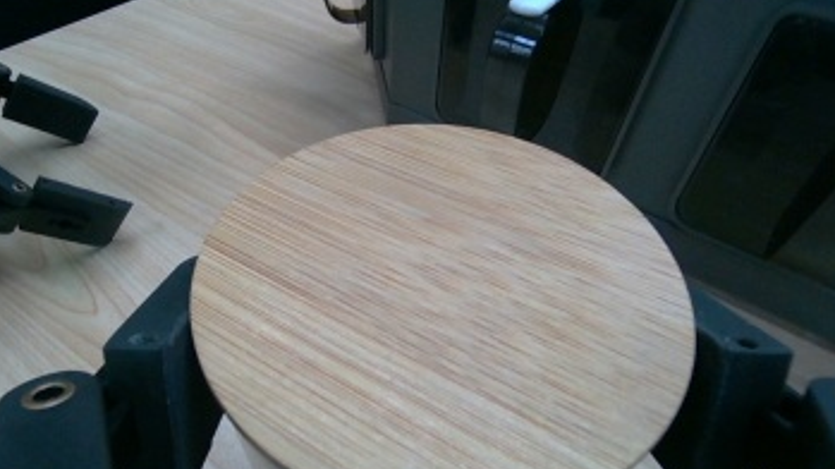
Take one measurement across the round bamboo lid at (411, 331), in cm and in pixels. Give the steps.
Actual span ~ 6.5 cm
Edges: (192, 331), (692, 331)
Span in pixels = 692 - 192 = 500 px
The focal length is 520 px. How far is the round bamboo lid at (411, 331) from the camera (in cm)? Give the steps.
Distance = focal length * actual span / span in pixels = 520 * 6.5 / 500 = 6.8 cm
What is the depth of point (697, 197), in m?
0.167
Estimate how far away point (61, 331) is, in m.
0.180
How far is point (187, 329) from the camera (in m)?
0.073
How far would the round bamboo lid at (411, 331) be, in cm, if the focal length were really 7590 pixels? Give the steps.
Distance = focal length * actual span / span in pixels = 7590 * 6.5 / 500 = 98.7 cm
